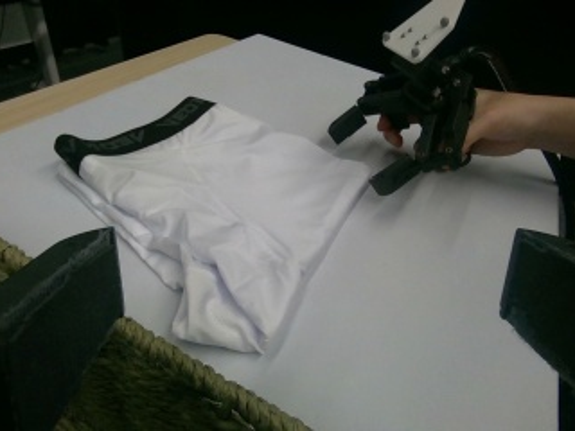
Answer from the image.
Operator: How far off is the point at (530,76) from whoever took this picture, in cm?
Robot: I'd estimate 102.0 centimeters.
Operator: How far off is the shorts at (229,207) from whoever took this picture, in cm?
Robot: I'd estimate 32.3 centimeters.
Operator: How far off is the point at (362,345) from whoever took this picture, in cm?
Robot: I'd estimate 25.8 centimeters.
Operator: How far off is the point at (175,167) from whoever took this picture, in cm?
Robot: I'd estimate 34.5 centimeters.
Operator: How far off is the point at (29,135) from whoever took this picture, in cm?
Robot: I'd estimate 37.7 centimeters.
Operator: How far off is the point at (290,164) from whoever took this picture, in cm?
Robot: I'd estimate 38.6 centimeters.
